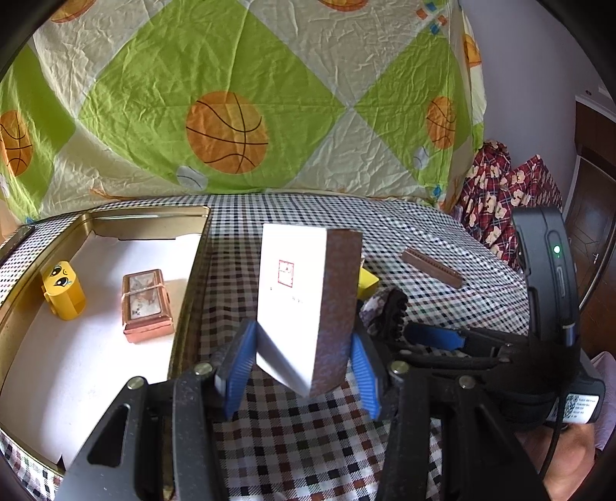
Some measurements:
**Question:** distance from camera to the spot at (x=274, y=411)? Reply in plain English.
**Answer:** It's about 13.0 centimeters away.

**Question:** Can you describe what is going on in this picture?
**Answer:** A gripper with blue pads holds a white and brown block above a checked cloth, beside a gold-rimmed tray with small objects in it, with a green and white basketball-print fabric hanging behind.

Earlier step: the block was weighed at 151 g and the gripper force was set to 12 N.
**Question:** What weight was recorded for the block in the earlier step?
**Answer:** 151 g

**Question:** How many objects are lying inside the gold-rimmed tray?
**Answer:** There are two objects in the tray.

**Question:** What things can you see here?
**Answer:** I can see a gold-rimmed tray, a yellow object with a face on it, a small copper-coloured case, a white and brown block, a brown bar, a checked cloth, a basketball-print fabric, a red patterned fabric, a door and a black gripper with blue pads.

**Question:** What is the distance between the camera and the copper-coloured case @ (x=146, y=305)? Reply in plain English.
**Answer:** 15.7 centimeters or so.

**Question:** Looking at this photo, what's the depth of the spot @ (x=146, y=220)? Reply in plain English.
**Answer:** Roughly 25.2 centimeters from the viewpoint.

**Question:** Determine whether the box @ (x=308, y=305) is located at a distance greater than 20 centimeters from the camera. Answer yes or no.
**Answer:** No

